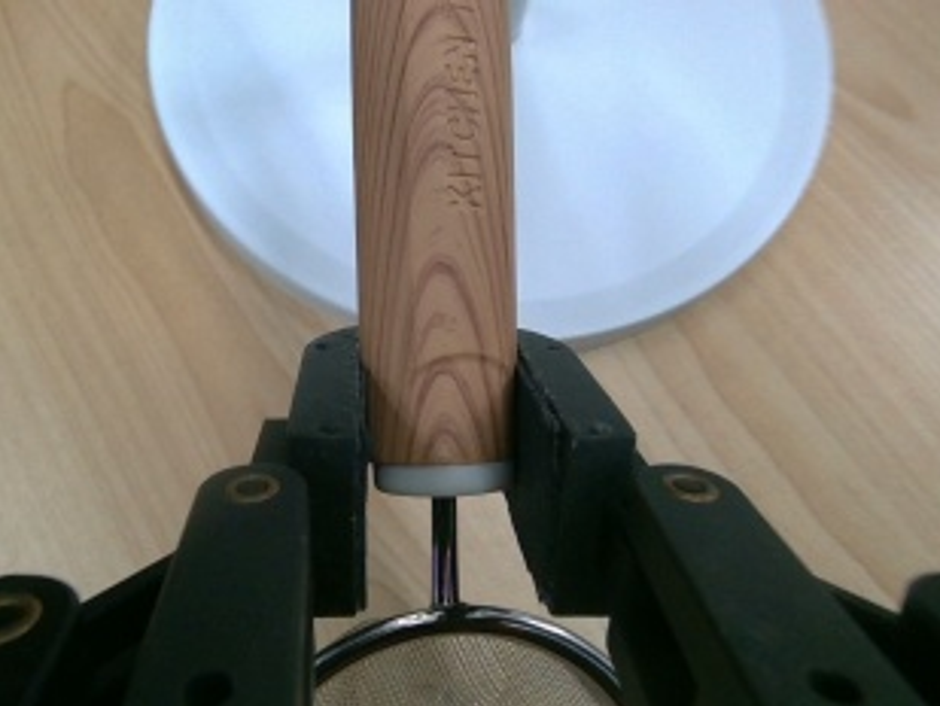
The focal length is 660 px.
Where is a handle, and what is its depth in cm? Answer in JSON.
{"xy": [430, 44], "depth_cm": 9.1}
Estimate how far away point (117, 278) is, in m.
0.187
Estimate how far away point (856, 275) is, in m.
0.192
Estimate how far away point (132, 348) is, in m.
0.182
